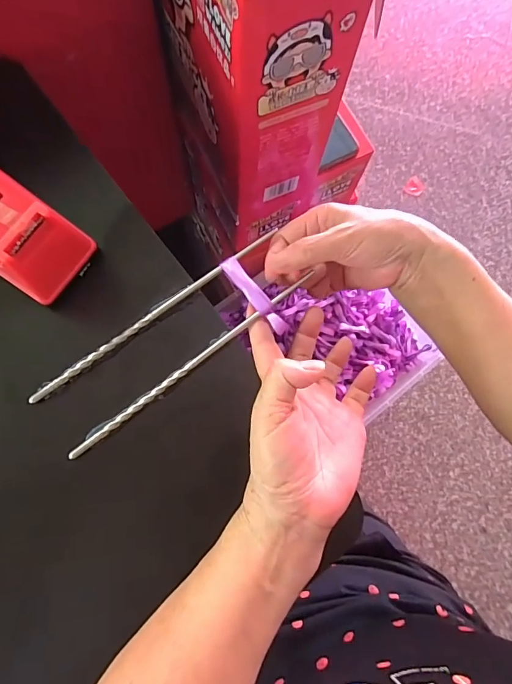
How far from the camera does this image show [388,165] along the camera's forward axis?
50.18 inches

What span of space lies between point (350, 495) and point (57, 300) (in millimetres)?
254

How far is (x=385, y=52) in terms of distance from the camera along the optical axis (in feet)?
4.565

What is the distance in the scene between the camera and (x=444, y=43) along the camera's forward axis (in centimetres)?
143.1

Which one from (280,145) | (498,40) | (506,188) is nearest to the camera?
(280,145)

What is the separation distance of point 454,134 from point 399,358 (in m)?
1.008

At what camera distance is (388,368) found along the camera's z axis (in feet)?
2.274

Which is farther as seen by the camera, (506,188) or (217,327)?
(506,188)

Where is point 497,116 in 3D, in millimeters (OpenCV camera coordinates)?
(802, -747, 1357)

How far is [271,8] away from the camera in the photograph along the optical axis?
0.264m

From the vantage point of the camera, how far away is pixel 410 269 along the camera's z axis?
315 mm

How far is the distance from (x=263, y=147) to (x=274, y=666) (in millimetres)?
443

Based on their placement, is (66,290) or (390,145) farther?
(390,145)

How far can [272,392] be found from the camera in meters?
0.243

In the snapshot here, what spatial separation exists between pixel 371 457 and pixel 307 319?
0.828m

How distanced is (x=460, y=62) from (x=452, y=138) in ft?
1.107

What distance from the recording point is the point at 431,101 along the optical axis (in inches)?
52.92

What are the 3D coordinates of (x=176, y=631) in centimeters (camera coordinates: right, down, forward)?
(-4.5, 16.4, 23.2)

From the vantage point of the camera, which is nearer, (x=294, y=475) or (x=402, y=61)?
(x=294, y=475)

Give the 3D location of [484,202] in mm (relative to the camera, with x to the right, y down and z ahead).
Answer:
(695, -422, 1242)

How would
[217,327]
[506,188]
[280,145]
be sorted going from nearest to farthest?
[217,327] → [280,145] → [506,188]

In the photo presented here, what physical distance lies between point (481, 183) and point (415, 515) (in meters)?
1.002

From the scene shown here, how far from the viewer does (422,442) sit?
1.062 meters
